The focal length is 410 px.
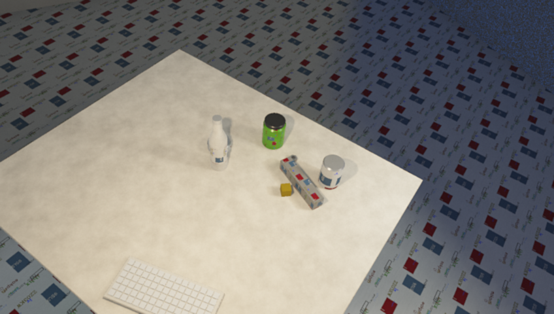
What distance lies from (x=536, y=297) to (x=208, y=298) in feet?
5.598

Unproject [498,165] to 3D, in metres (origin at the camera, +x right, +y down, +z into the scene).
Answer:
(1.368, 0.051, 2.518)

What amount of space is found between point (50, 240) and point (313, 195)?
81.0 centimetres

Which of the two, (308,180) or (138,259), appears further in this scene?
(308,180)

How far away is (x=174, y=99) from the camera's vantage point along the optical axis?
1.637 metres

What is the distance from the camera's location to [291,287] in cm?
117.4

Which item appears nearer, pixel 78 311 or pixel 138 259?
pixel 138 259

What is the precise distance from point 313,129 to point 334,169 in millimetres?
305

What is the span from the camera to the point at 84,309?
1774 millimetres

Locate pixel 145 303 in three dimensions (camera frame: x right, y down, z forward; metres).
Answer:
(-0.354, 0.393, 1.096)

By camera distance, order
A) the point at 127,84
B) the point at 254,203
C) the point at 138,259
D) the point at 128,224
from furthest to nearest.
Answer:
the point at 127,84
the point at 254,203
the point at 128,224
the point at 138,259

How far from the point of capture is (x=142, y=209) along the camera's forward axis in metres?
1.300

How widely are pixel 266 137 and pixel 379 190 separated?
0.441m

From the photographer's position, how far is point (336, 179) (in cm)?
136.5

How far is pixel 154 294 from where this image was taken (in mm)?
1114

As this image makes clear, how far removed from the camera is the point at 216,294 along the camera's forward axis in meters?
1.127

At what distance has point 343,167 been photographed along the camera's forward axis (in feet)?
4.388

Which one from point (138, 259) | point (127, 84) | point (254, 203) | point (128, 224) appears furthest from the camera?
point (127, 84)

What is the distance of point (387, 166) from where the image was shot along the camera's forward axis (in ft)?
4.915

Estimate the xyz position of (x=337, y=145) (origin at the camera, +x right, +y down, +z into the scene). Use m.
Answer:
(0.229, -0.043, 1.546)

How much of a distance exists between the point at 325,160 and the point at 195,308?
60.2 centimetres

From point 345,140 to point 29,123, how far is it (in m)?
1.953
